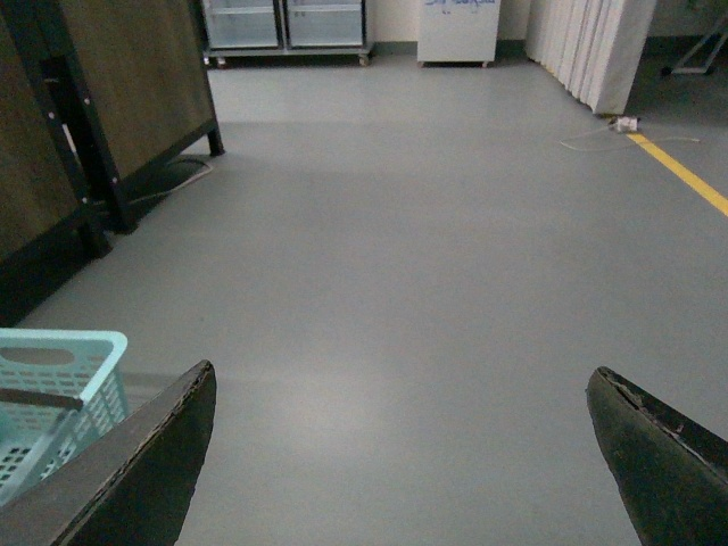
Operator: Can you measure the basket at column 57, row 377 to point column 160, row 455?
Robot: 72.8 cm
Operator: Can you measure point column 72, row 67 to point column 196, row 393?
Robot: 124.7 cm
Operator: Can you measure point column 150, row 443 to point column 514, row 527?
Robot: 62.8 cm
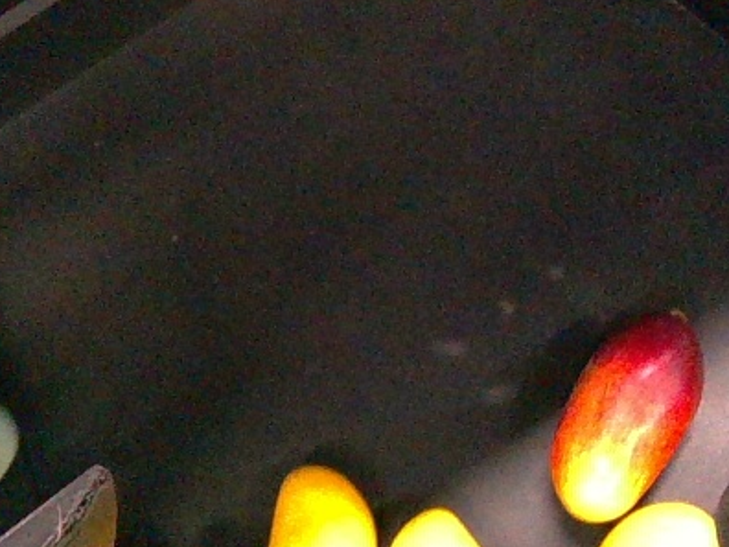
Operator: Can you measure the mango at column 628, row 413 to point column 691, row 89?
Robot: 26.3 cm
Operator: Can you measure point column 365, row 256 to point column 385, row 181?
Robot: 6.2 cm
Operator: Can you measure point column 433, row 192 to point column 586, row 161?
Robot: 10.5 cm
